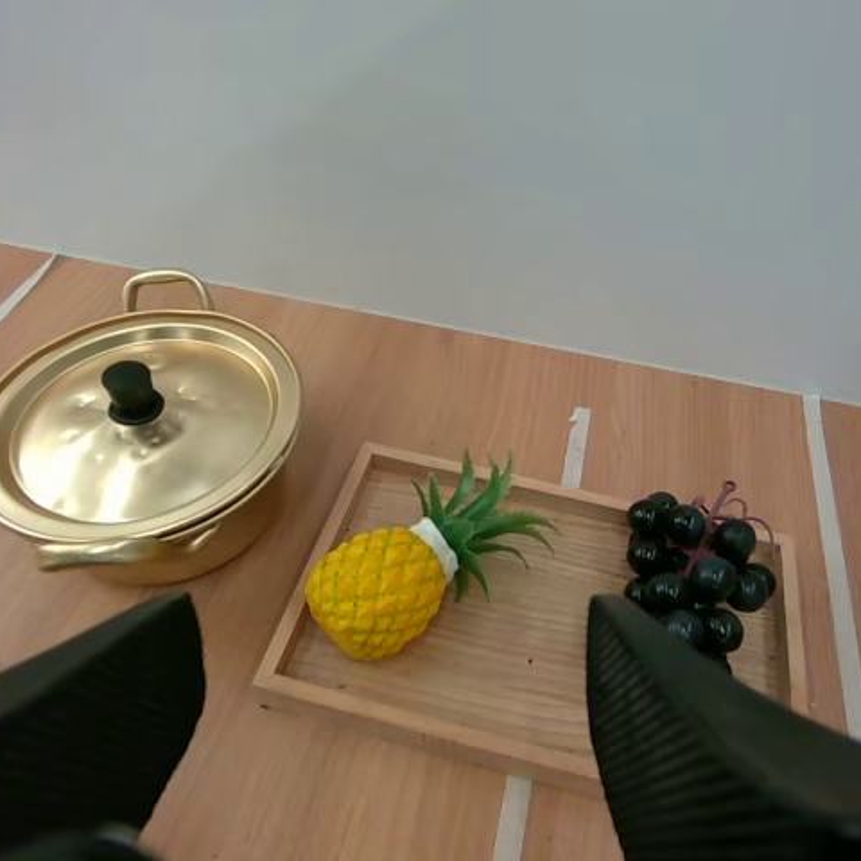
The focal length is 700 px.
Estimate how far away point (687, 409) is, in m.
0.50
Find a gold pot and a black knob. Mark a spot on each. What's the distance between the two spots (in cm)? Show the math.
Gold pot: pixel (131, 447), depth ≈ 35.3 cm
Black knob: pixel (135, 402), depth ≈ 35.5 cm
Gap across the image ≈ 2.3 cm
Depth gap = 35.5 − 35.3 = 0.2 cm
Total distance = √(gap across the image² + depth gap²) = √(2.3² + 0.2²) = 2.3 cm
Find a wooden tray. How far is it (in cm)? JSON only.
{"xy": [487, 691], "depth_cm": 34.7}
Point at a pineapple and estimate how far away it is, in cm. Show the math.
Pixel: (373, 592)
Edges: (320, 624), (496, 509)
Size in pixels = √((496 − 320)² + (624 − 509)²) = 210 px
Real size ≈ 10.3 cm
Depth = focal length × real size / size in pixels = 700 × 10.3 / 210 = 34.3 cm
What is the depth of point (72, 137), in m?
0.50
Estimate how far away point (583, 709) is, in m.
0.34
